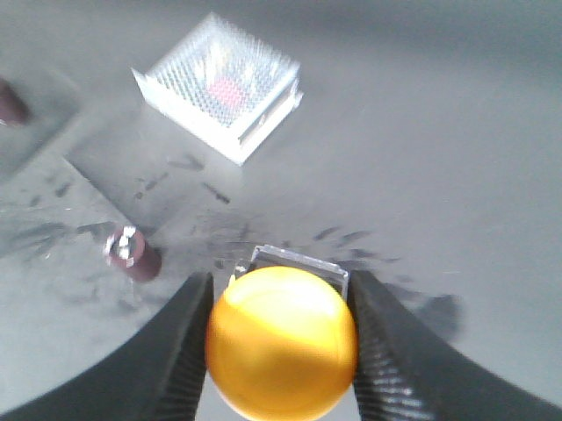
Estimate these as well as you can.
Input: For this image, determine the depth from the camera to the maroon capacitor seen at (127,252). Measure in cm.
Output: about 31.9 cm
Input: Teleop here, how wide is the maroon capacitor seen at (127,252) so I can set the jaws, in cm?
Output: about 2.5 cm
